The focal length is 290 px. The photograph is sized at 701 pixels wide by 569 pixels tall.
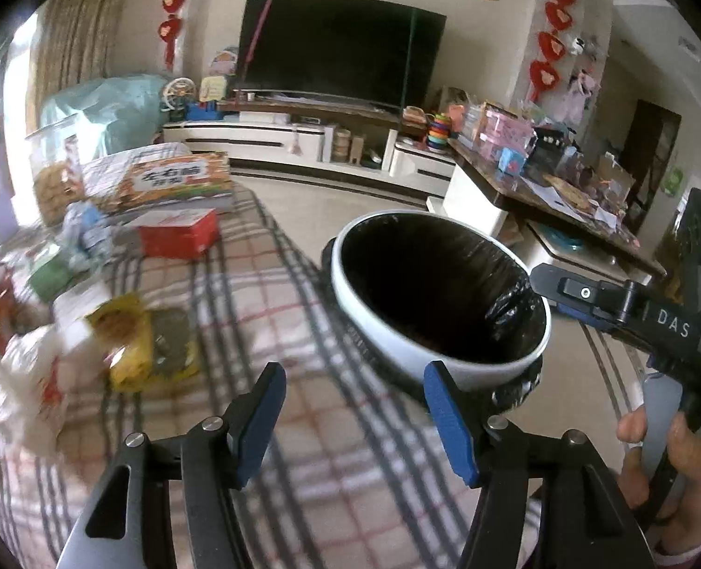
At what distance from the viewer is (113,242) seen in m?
0.188

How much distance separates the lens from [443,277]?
325 millimetres

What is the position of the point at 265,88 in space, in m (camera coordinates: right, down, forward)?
(-0.509, -1.172, 1.368)

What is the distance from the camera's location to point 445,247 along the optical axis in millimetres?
309

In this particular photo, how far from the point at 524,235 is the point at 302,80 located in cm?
142.7

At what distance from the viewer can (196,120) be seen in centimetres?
141.6

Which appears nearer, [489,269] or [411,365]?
[411,365]

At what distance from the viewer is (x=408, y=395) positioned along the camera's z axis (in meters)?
0.156

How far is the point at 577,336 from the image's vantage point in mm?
990

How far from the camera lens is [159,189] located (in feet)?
0.883

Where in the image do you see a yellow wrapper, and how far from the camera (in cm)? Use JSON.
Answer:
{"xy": [132, 347], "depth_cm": 11.3}

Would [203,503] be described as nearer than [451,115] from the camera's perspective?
Yes

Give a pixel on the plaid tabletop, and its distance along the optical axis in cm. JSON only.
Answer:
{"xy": [277, 329], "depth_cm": 17.9}

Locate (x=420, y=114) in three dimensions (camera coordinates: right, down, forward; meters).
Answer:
(0.382, -0.949, 1.365)

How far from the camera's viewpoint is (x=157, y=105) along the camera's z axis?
126.6 centimetres

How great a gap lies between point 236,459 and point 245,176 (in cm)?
176.0

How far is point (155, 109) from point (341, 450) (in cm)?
208.0

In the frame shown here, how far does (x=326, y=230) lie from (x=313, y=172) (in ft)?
1.735
